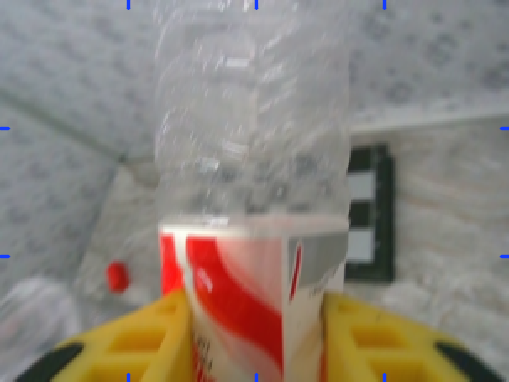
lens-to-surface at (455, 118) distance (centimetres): 42.3
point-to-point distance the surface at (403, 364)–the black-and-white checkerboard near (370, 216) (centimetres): 35.5
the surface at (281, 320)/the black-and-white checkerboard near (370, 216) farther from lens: black-and-white checkerboard near (370, 216)
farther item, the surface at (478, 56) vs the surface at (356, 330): surface at (478, 56)
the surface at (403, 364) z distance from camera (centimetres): 5.8
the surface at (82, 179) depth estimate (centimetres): 84.8
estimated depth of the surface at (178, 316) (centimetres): 7.6
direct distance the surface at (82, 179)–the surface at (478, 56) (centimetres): 89.3
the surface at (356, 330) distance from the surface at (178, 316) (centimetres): 4.2
